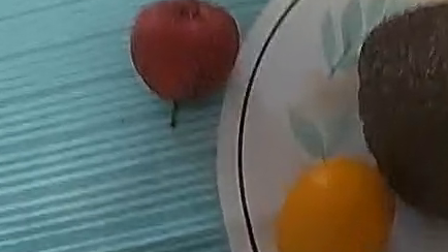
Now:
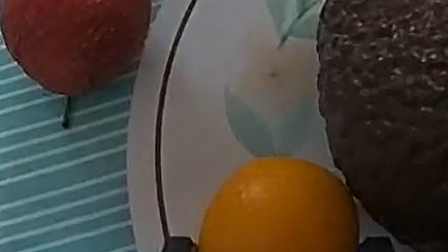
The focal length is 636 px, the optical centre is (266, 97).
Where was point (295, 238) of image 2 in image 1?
[336, 196]
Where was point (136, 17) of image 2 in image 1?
[230, 50]
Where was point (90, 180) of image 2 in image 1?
[188, 165]
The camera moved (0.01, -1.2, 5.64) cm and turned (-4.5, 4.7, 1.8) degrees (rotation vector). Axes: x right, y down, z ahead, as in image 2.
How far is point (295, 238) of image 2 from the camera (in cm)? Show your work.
Same point in image 1: (336, 196)
Lens distortion: small
Without the rotation = (336, 196) rotated by (4.5, -4.7, -1.8) degrees = (285, 144)
Shift in y = 144 − 238 = -94 px
Pixels from centre = 144 − 97 = 47 px
Depth = (focal length × move down − pixels from centre × move ahead) ÷ shift = (636 × (-1.2) − 47 × 5.64) ÷ (-94) = (-763.2 − 265.08) ÷ (-94) = -1028.28 ÷ (-94) = 10.9 cm
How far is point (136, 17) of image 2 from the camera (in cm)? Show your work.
Same point in image 1: (230, 50)
Lens distortion: small
Without the rotation = (230, 50) rotated by (4.5, -4.7, -1.8) degrees = (174, 1)
Shift in x = 174 − 136 = 38 px
Pixels from centre = 174 − 266 = -92 px
Depth = (focal length × move right − pixels from centre × move ahead) ÷ shift = (636 × 0.01 − (-92) × 5.64) ÷ 38 = (6.36 − (-518.88)) ÷ 38 = 525.24 ÷ 38 = 13.8 cm
